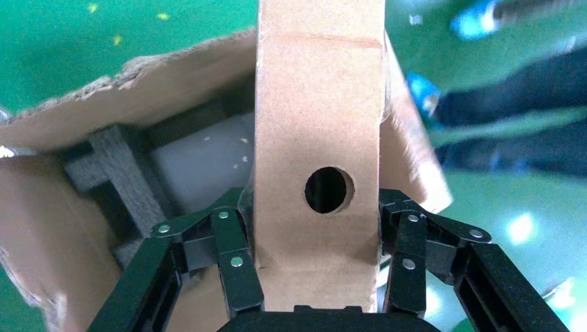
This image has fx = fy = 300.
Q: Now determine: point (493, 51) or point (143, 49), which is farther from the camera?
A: Point (493, 51)
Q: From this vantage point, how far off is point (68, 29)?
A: Roughly 46.2cm
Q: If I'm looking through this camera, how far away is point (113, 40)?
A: Roughly 48.0cm
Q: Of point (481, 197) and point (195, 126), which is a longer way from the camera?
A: Point (481, 197)
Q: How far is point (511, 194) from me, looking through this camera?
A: Roughly 99.8cm
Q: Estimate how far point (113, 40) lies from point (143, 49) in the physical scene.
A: Roughly 4.5cm
